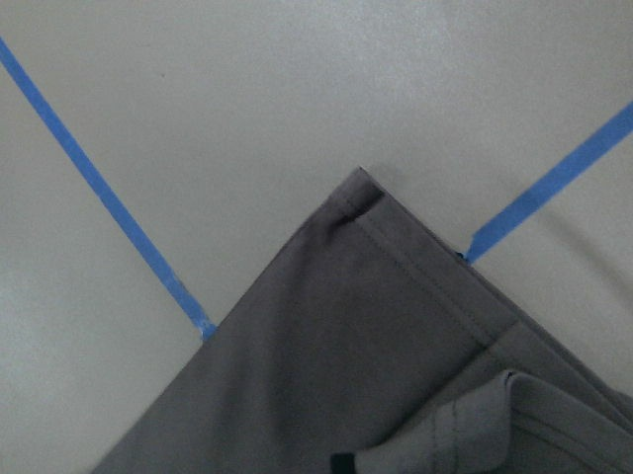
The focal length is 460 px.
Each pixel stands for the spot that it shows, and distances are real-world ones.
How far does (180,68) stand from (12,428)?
9.72 inches

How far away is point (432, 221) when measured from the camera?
0.218 metres

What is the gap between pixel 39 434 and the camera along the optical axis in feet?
0.920

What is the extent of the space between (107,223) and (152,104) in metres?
0.076

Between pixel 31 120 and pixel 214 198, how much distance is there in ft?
0.465

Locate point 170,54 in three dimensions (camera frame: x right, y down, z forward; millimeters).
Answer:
(-85, -105, 264)

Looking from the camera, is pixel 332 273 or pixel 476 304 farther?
pixel 332 273

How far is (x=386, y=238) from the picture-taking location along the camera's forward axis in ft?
0.727

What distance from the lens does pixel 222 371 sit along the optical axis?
9.63 inches

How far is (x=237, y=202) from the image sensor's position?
0.248 m

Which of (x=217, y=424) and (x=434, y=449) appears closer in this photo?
(x=434, y=449)

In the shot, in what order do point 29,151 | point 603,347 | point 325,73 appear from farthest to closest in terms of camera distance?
point 29,151 → point 325,73 → point 603,347

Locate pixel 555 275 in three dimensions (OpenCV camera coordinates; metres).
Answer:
(0.106, 0.018, 0.203)

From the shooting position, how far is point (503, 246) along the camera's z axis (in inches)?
8.27

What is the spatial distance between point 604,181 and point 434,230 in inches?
2.95

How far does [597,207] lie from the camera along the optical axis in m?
0.199

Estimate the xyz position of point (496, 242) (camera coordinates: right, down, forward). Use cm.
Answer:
(8.2, 0.3, 21.1)

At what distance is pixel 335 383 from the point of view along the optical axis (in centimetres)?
22.7

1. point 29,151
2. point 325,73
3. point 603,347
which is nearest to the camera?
point 603,347

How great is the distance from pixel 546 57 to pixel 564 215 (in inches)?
2.87

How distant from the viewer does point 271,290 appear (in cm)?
23.8

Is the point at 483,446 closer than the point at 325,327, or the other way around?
the point at 483,446

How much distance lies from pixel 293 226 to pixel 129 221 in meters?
0.103
